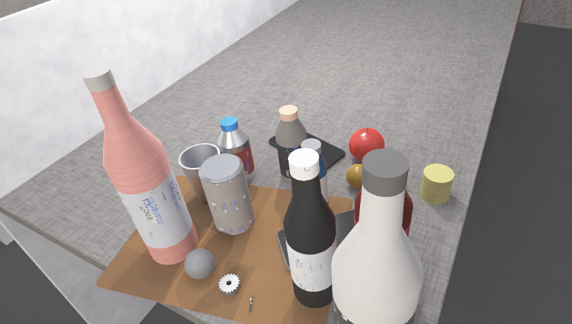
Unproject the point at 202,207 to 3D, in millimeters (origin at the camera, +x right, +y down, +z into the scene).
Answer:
(-148, 80, 658)

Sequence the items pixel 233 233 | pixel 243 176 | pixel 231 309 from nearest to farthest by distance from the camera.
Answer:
pixel 231 309, pixel 243 176, pixel 233 233

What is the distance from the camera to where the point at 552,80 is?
203.6 cm

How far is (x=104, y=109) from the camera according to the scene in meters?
0.422

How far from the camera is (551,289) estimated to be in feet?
3.701

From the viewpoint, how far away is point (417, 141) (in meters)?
0.741

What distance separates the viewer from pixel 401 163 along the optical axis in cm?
24.2

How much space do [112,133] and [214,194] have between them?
165mm

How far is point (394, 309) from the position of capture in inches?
11.43

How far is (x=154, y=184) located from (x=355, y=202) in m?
0.254

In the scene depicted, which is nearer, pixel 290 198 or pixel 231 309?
pixel 231 309

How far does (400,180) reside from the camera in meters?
0.237

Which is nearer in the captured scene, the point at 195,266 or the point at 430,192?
the point at 195,266

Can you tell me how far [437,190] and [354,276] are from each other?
1.164ft

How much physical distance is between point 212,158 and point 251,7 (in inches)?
34.97

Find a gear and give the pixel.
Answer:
(229, 285)

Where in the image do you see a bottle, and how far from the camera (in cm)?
[309,232], 40.0 cm

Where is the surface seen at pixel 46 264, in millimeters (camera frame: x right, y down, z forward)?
(-548, 234, 855)

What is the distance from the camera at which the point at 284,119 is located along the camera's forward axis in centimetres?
60.5

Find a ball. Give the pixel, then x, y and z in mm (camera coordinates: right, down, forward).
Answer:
[199,263], at (-121, 141, 519)
